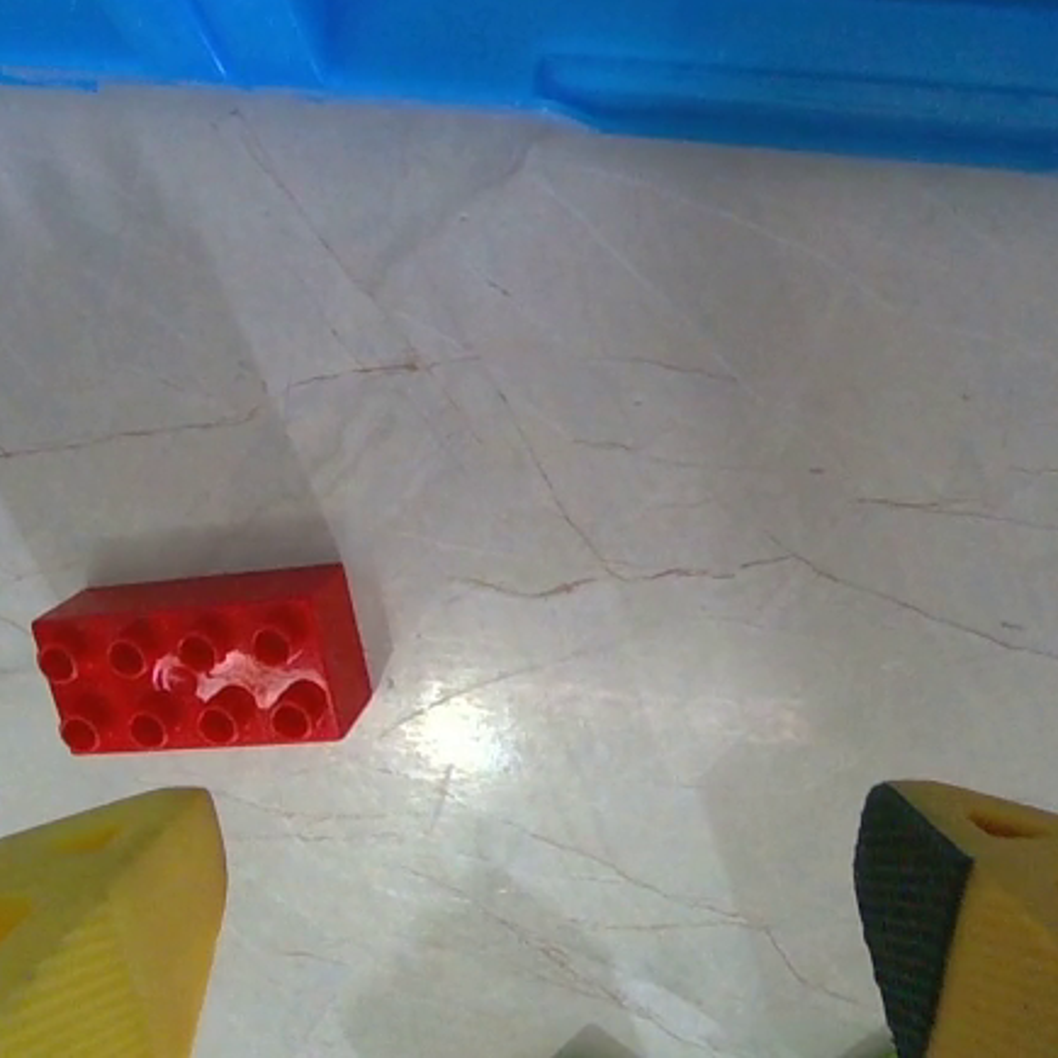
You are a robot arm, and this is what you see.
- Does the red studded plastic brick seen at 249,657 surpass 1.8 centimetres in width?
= yes
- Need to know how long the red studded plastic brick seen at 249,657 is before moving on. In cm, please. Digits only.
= 6.4
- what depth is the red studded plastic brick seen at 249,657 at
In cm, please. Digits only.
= 18.9
